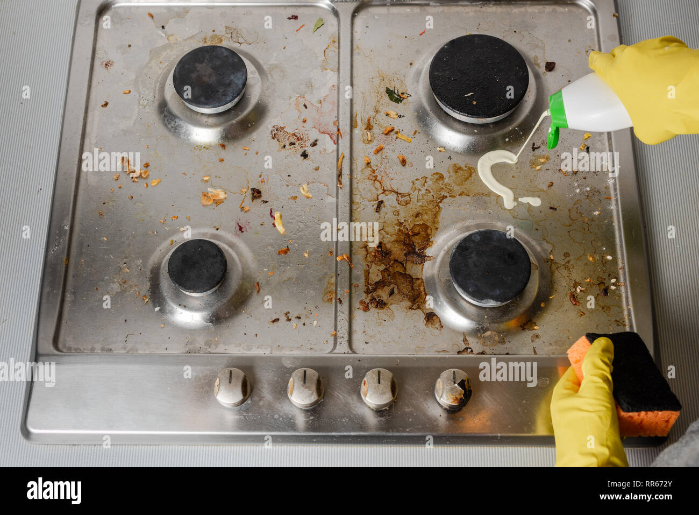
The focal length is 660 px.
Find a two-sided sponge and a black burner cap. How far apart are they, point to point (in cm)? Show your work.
Two-sided sponge: pixel (633, 386), depth ≈ 55.7 cm
Black burner cap: pixel (478, 78), depth ≈ 64.8 cm
Gap in the image plane ≈ 30.7 cm
Depth gap = 64.8 − 55.7 = 9.1 cm
Total distance = √(gap in the image plane² + depth gap²) = √(30.7² + 9.1²) = 32.0 cm
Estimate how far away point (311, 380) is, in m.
0.575
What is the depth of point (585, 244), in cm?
62.8
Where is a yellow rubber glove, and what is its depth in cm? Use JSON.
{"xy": [587, 414], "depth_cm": 55.0}
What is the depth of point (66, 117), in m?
0.666
